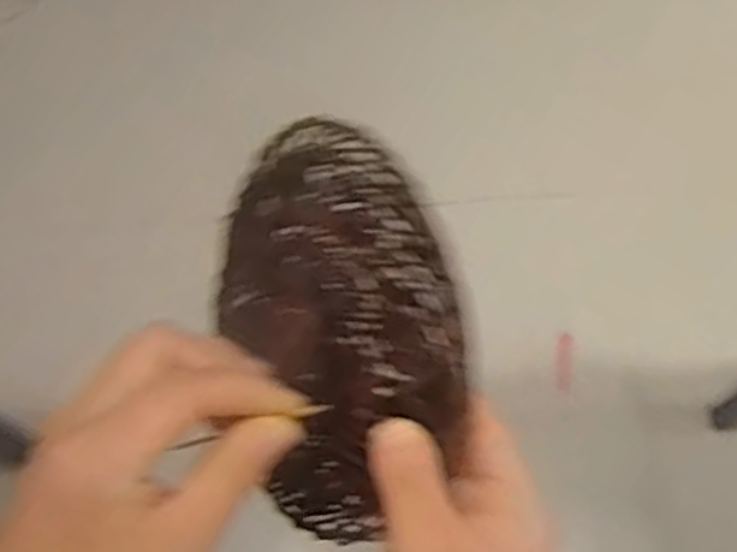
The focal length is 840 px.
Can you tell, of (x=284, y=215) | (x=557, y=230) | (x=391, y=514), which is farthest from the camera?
(x=557, y=230)

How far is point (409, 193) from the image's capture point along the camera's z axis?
0.297m

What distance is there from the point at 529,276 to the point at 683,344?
0.910ft

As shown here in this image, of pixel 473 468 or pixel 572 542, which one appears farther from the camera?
pixel 572 542

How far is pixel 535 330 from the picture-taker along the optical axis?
1449 mm

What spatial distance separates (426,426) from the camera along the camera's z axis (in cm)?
30.5

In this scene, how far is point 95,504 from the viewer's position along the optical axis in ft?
0.860

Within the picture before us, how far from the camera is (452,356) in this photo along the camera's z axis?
294 millimetres

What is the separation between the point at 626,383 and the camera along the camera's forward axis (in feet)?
4.682

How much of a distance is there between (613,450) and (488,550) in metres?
1.225

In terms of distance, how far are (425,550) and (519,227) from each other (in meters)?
1.216

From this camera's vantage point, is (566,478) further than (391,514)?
Yes

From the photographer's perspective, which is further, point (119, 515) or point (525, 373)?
point (525, 373)

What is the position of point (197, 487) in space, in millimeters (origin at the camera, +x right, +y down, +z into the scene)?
(-58, 72, 284)

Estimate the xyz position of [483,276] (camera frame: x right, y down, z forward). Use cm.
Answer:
(20.0, 0.0, 145.0)

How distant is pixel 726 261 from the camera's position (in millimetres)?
1509

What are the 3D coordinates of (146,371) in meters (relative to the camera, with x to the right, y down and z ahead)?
(-0.076, 0.032, 0.285)

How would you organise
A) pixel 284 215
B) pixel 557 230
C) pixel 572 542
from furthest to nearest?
pixel 557 230, pixel 572 542, pixel 284 215

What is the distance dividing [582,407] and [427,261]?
47.99 inches

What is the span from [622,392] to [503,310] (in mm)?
242

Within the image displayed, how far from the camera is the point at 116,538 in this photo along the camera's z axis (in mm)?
266

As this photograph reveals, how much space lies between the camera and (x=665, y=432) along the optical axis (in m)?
1.463

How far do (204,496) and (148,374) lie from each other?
45 mm
